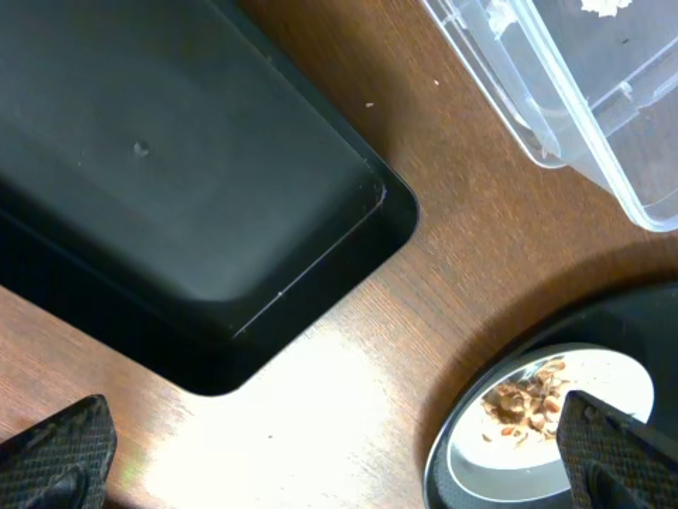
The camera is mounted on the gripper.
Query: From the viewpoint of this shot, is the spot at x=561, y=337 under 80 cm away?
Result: Yes.
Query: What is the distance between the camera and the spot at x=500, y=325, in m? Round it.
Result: ~0.36 m.
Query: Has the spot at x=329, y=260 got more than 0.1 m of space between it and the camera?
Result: Yes.
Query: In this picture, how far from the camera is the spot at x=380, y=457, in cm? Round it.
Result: ~41 cm.
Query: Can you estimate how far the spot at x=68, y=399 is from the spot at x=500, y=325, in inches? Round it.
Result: ~13 in.
